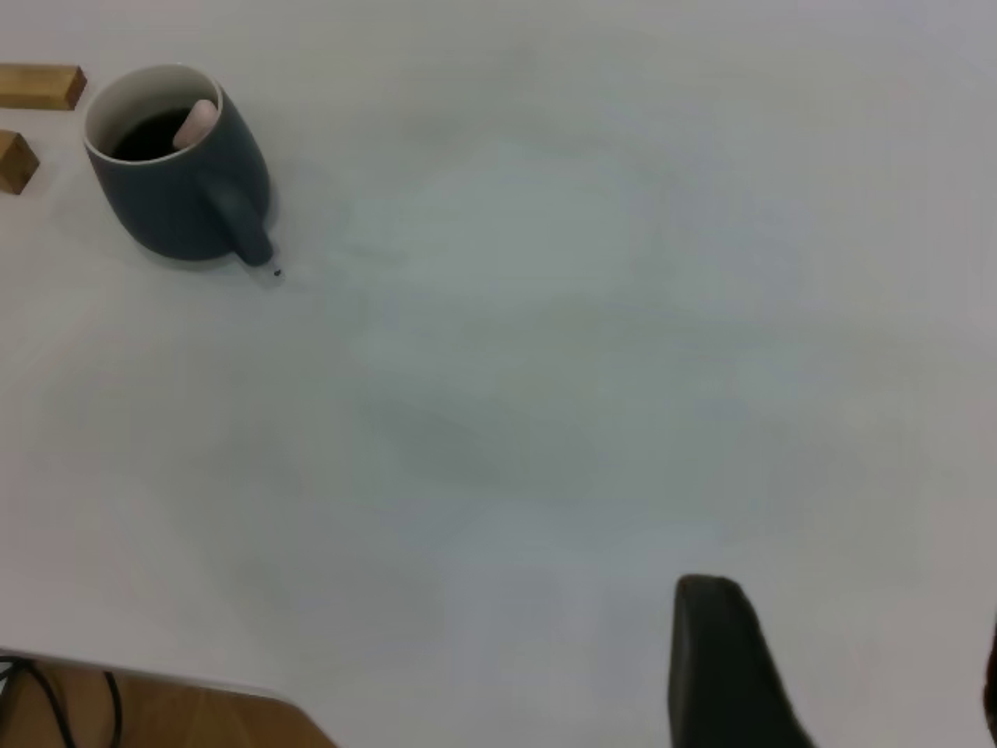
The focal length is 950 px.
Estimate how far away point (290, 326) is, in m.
0.578
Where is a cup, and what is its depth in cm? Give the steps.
Location: (179, 187)
Edges: (111, 206), (255, 142)
Apparent size = √((255 − 111)² + (206 − 142)²) = 158 px
Physical size ≈ 9.3 cm
Distance from the camera = focal length × physical size / apparent size = 950 × 9.3 / 158 = 55.9 cm
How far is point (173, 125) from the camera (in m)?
0.581
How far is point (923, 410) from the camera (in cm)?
53.1
